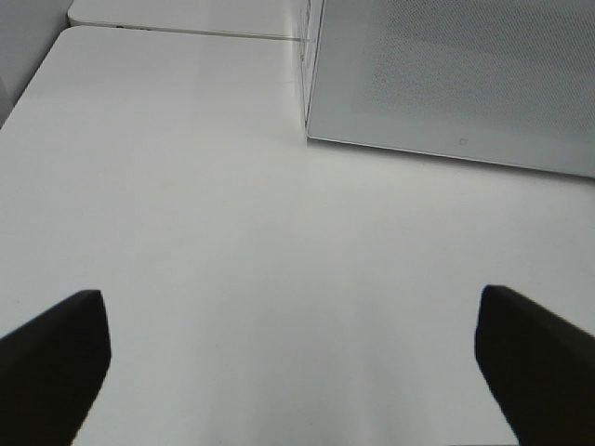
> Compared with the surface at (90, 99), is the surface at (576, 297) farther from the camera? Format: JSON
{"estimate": false}
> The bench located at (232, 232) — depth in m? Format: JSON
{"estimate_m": 0.417}
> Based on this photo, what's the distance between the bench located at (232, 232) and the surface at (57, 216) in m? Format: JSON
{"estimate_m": 0.157}
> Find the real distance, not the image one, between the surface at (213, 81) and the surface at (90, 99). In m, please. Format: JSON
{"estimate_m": 0.144}
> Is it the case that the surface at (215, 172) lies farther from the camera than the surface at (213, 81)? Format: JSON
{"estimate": false}
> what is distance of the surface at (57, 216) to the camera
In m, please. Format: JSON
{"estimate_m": 0.414}
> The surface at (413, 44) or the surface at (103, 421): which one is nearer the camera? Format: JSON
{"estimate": "surface at (103, 421)"}
